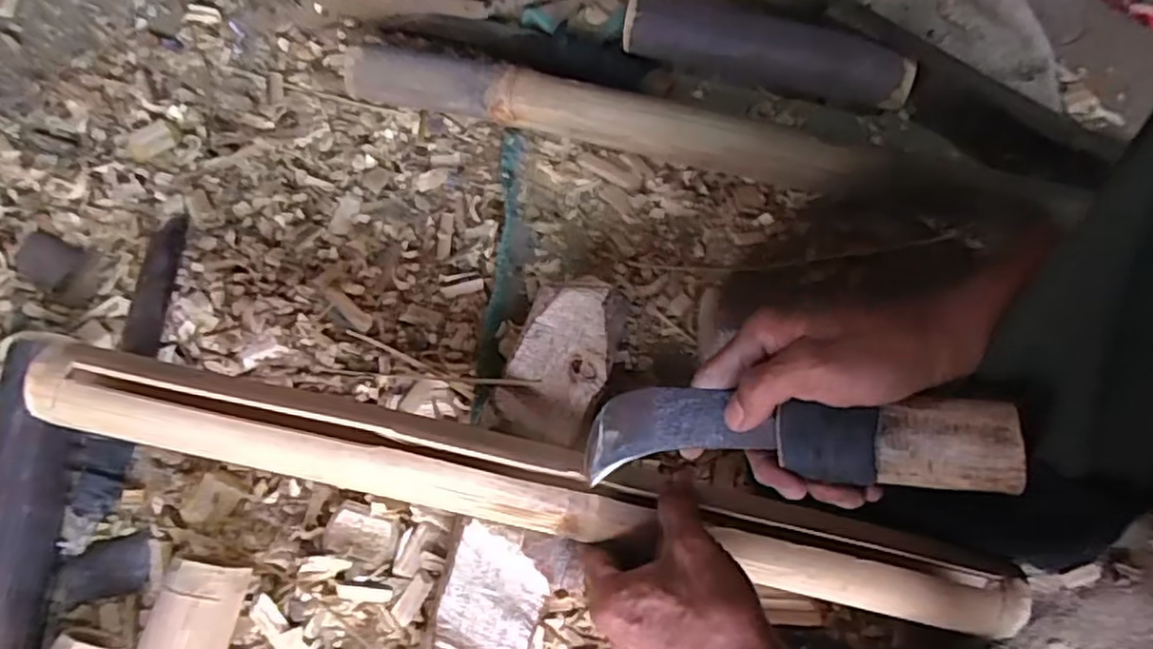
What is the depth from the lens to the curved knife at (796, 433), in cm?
38.3
